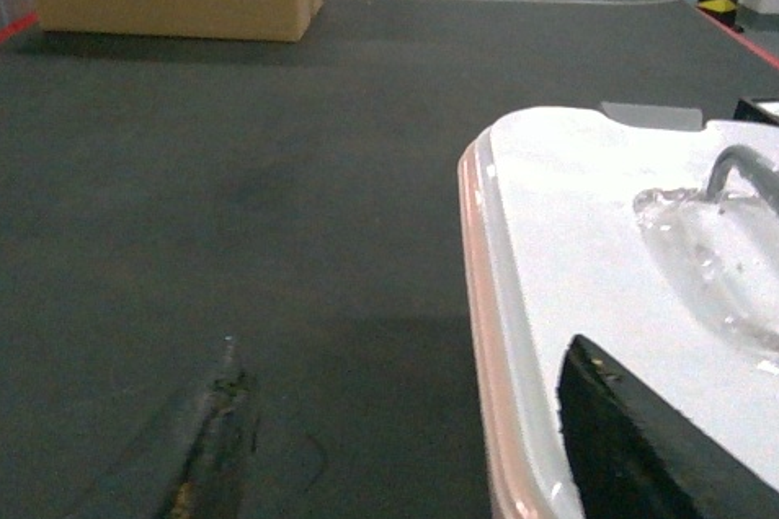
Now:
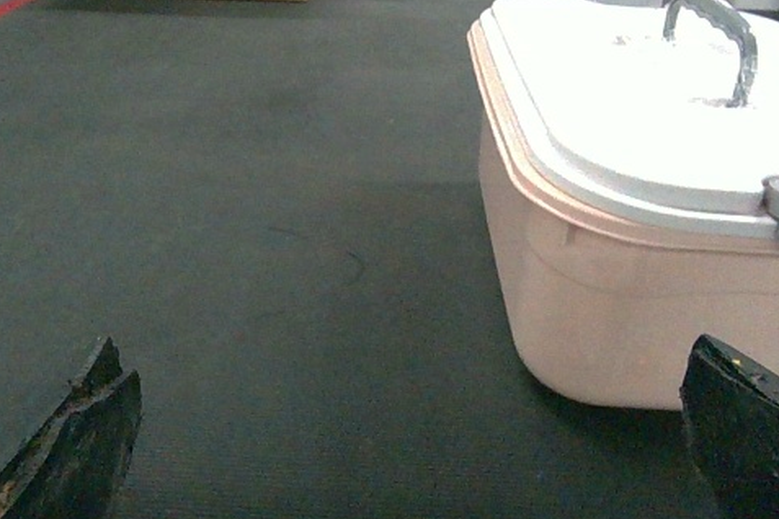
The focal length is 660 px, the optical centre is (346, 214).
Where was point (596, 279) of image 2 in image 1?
out of view
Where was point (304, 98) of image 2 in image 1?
[281, 182]
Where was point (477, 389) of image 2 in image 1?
out of view
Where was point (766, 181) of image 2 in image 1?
out of view
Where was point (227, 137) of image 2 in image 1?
[186, 243]
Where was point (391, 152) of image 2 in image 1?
[374, 266]
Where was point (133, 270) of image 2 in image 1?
[42, 464]
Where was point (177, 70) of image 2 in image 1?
[143, 142]
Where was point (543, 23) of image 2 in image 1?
[551, 169]
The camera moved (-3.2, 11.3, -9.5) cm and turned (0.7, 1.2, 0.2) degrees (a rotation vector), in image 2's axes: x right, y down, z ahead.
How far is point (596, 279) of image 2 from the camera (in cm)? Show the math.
Same point in image 1: out of view, so can't triangulate
Depth ≈ 29.9 cm
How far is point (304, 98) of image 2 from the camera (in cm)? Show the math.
Same point in image 1: (281, 182)
Lens distortion: small
Without the rotation = (281, 182) rotated by (-0.7, -1.2, -0.2) degrees = (267, 190)
Parallax in y = 190 - 98 = 92 px
Pixels from centre = 190 - 214 = -24 px
Depth = (focal length * move down - pixels from centre * move ahead) / parallax = (660 * 11.3 - (-24) * (-9.5)) / 92 = (7458 - 228) / 92 = 7230 / 92 = 78.6 cm
